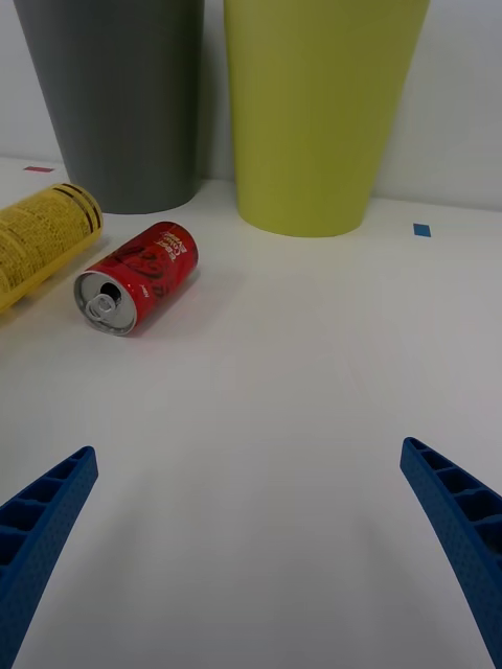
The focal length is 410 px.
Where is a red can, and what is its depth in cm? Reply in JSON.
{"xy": [136, 277], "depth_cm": 28.9}
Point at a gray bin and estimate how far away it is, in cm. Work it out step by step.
Position in the image: (114, 106)
Endpoints: (46, 107), (199, 107)
Size in the image = 199 - 46 = 153 px
True size ≈ 16.8 cm
Distance = focal length * true size / size in the image = 410 * 16.8 / 153 = 45.0 cm
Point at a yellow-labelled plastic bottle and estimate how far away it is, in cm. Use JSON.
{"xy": [40, 245], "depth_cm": 32.6}
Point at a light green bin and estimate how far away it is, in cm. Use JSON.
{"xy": [313, 116], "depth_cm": 37.7}
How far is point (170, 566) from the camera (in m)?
0.179
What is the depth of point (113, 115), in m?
0.419
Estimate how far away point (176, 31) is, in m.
0.401
